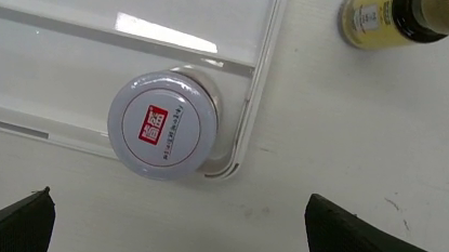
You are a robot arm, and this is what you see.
the slim yellow bottle near (425, 5) lateral side relative to the gripper	Right
the slim yellow bottle near (425, 5) forward separation from fingertips along the gripper's axis	8.9 centimetres
